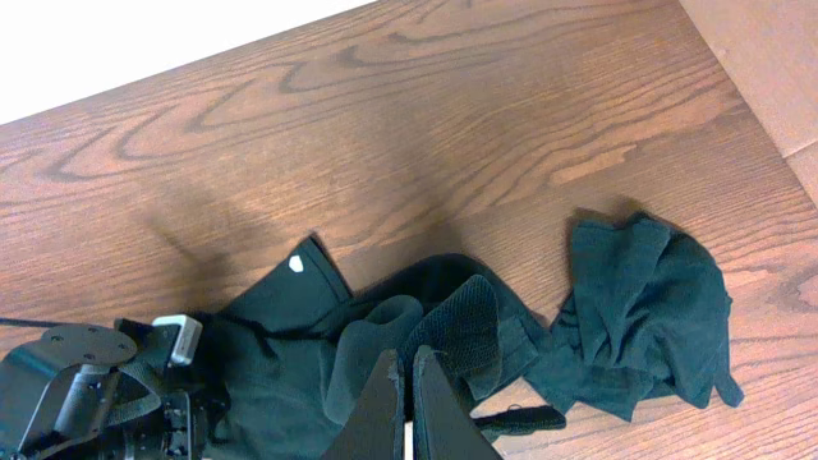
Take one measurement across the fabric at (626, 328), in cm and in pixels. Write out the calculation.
Physical span ≈ 18.1 cm
Opposite edges: (614, 228), (636, 404)
Span in the image = √((636 − 614)² + (404 − 228)²) = 177 px
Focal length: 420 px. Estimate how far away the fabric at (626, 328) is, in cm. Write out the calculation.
Distance from the camera = focal length × physical span ÷ span in the image = 420 × 18.1 ÷ 177 = 42.9 cm
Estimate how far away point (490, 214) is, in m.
0.502
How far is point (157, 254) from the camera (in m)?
0.517
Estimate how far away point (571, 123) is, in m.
0.525
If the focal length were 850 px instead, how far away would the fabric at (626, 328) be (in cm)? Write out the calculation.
Distance from the camera = focal length × physical span ÷ span in the image = 850 × 18.1 ÷ 177 = 86.9 cm
